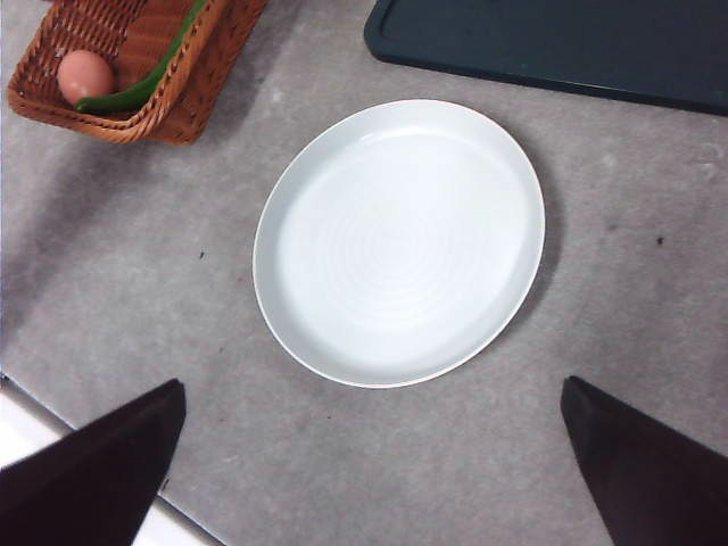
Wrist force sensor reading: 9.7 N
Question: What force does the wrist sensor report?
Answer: 9.7 N

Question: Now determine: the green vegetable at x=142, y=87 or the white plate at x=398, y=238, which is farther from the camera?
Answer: The green vegetable

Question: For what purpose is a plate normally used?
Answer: Serving or holding food.

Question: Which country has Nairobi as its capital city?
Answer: Kenya.

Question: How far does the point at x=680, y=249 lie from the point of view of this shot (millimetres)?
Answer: 268 mm

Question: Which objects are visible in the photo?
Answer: A plate, a wicker basket, an egg-like object, a long green vegetable, a dark tray-like object and gripper fingers.

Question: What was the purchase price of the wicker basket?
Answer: The photo cannot show its price.

